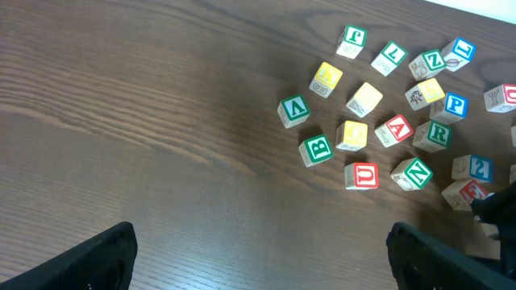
Knock the pale block located at x=293, y=108 into the cube located at x=393, y=55: which way does the cube located at x=393, y=55 go on camera, left or right?
Answer:
right
Tapping the cube located at x=393, y=55 on its left side as the camera sees it: will that move the cube located at x=393, y=55 away from the pale block located at x=293, y=108?
Answer:
yes
